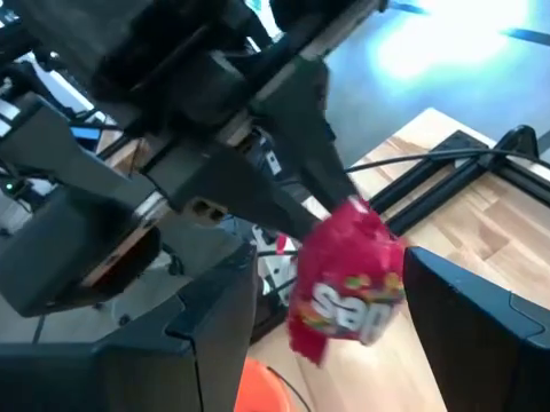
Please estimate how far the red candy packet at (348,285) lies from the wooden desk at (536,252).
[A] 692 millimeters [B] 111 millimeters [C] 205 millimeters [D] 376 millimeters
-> D
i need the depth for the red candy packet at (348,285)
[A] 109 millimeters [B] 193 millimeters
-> A
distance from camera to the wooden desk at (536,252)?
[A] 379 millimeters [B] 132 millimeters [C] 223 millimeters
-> A
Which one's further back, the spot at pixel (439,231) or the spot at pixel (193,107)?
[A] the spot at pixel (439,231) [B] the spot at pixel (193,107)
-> A
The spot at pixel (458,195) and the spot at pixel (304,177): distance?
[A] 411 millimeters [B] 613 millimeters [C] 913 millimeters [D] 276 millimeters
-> A
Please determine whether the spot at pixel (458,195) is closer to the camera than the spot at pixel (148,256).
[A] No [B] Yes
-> A
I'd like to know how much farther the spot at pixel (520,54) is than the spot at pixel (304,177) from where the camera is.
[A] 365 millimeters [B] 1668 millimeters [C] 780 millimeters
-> B
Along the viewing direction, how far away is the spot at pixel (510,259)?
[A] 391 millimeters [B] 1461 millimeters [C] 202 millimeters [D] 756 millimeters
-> A
